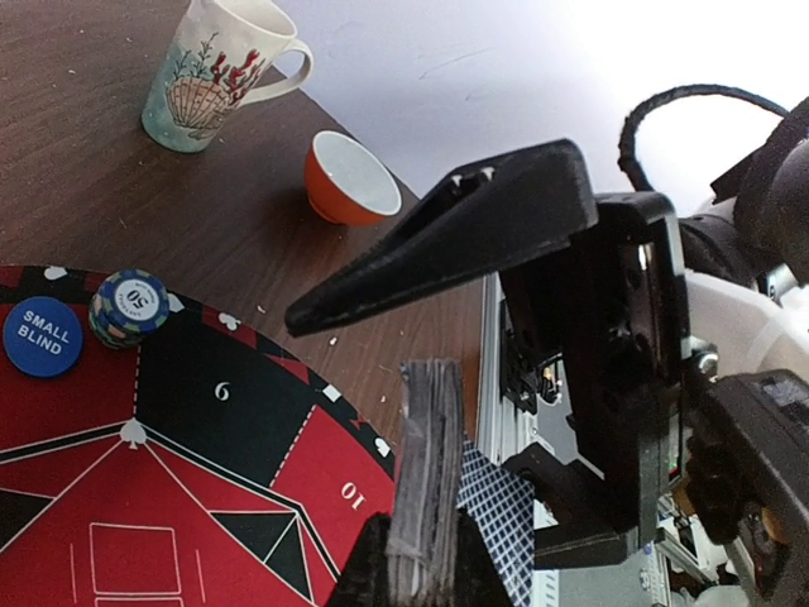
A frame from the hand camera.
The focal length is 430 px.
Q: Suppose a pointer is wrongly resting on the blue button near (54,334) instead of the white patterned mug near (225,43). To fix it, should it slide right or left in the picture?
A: right
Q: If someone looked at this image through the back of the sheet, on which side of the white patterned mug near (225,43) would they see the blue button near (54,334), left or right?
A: right
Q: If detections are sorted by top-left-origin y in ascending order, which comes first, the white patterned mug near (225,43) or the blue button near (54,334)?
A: the white patterned mug
